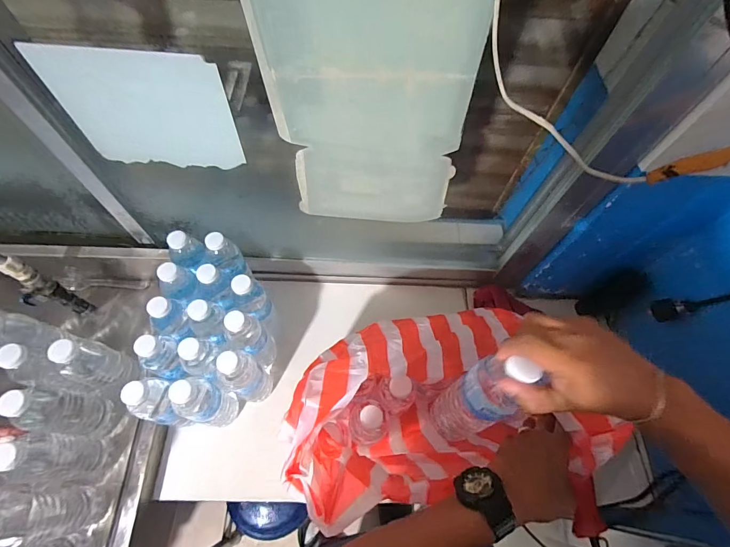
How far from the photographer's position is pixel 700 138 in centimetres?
44.7

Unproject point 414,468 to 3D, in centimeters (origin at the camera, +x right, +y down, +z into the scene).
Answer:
(7.4, 29.4, 55.3)

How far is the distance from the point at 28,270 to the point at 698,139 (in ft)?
3.127

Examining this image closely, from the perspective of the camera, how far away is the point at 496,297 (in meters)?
0.751

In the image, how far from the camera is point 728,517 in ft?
1.003

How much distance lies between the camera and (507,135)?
78.6 centimetres

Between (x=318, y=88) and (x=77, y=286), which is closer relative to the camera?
(x=318, y=88)

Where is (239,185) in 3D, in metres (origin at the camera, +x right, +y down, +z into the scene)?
(-0.210, -0.147, 0.614)

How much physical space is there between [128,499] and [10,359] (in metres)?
0.274

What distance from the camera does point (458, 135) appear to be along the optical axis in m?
0.469

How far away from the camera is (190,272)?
608 millimetres

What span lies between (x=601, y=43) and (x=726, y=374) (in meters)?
0.529

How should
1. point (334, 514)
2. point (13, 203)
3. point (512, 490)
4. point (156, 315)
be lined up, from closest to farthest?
point (512, 490) < point (334, 514) < point (156, 315) < point (13, 203)

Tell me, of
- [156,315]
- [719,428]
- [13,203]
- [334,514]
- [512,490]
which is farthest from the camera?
[13,203]

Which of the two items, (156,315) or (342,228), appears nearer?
(156,315)

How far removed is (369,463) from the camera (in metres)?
0.456

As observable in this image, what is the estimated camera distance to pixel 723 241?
0.552 meters

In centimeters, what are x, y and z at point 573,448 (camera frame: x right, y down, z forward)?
(24.7, 20.8, 43.4)

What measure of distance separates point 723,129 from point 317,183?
513 millimetres

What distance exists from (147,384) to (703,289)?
0.850 m

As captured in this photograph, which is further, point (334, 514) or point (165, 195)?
point (165, 195)

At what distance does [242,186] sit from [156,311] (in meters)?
0.240

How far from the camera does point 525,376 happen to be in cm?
33.8
